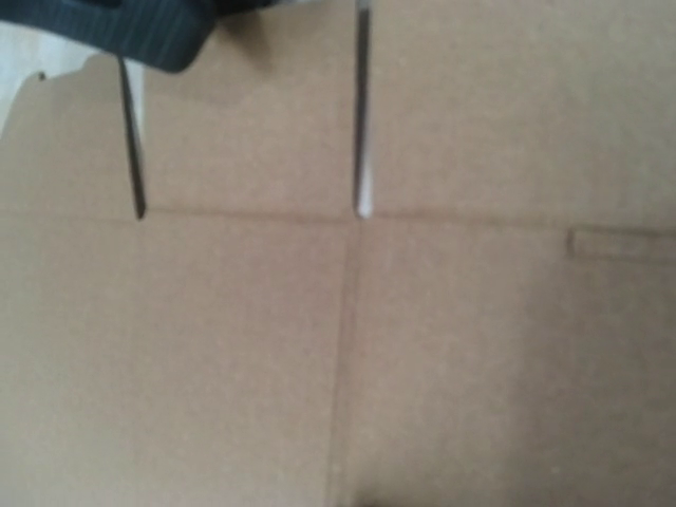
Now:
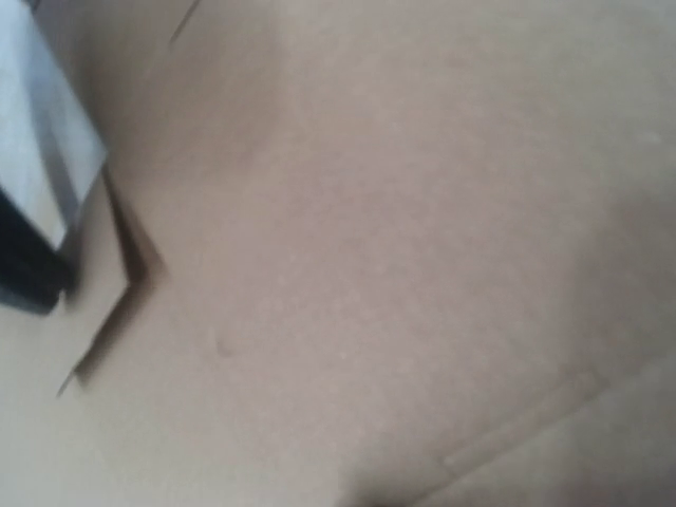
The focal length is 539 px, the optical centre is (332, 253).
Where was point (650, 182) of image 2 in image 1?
out of view
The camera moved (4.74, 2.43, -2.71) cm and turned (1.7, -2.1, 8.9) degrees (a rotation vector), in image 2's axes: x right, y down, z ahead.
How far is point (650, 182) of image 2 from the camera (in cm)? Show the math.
In image 1: out of view, so can't triangulate
Depth by eye: about 6.6 cm
